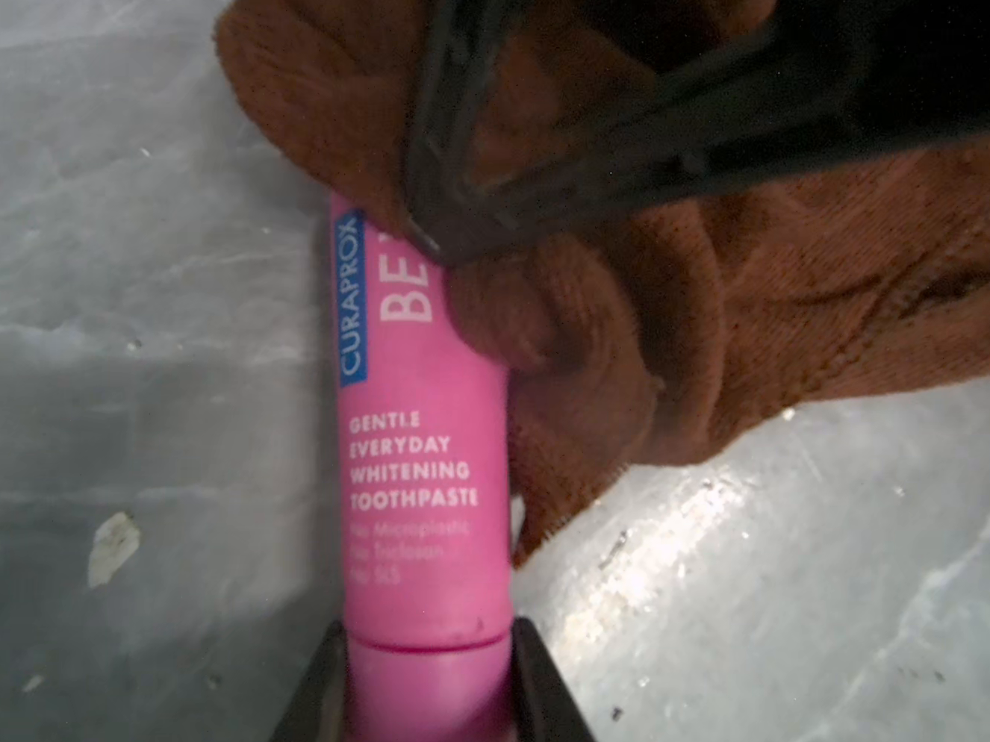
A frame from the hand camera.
Q1. Does the brown cloth at 755,296 come before or after the image centre in a right-to-left scan? Return JSON.
A1. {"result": "before"}

Q2. Suppose the image is cut down the middle and the two halves trade places. Would the part of the brown cloth at 755,296 then sit in the left-hand half? Return JSON.
A2. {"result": "yes"}

